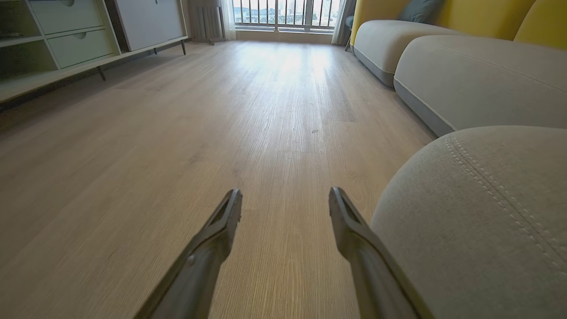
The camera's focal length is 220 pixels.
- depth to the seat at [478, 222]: 16.5 cm
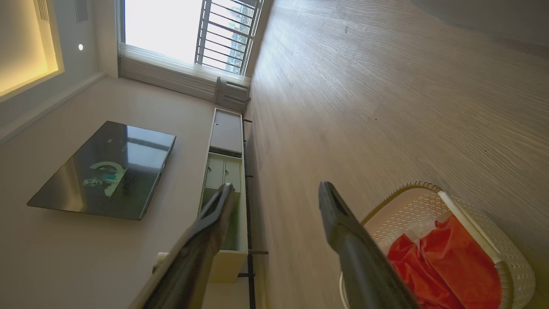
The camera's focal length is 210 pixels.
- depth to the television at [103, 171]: 179.6 cm
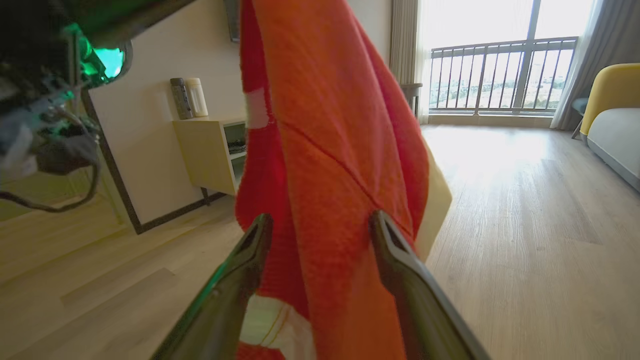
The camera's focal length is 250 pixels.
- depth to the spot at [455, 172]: 172.9 cm
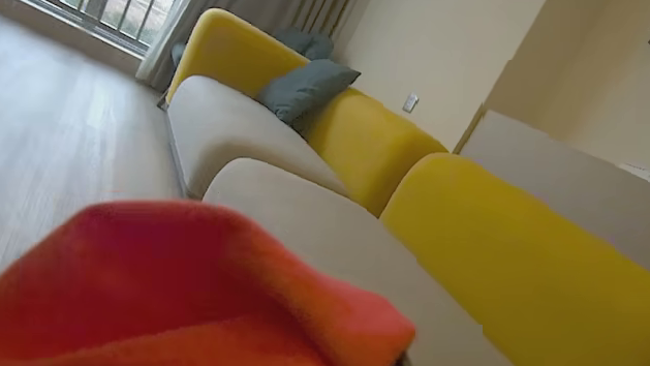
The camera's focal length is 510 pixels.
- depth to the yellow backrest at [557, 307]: 107.3 cm
